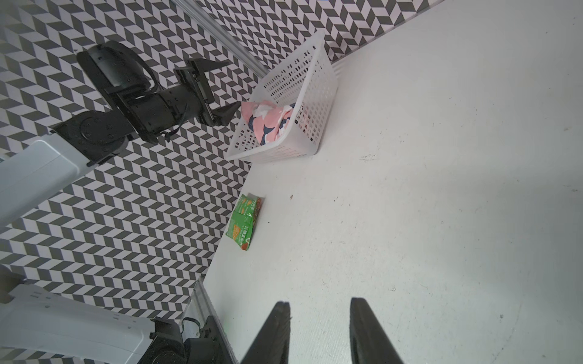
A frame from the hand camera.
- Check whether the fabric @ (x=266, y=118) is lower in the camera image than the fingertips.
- No.
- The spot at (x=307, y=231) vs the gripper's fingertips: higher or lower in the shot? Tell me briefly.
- The spot at (x=307, y=231) is higher in the shot.
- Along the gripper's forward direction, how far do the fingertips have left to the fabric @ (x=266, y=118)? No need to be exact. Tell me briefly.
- 44 centimetres in the pointing direction.
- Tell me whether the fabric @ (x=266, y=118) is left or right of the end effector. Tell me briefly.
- The answer is left.
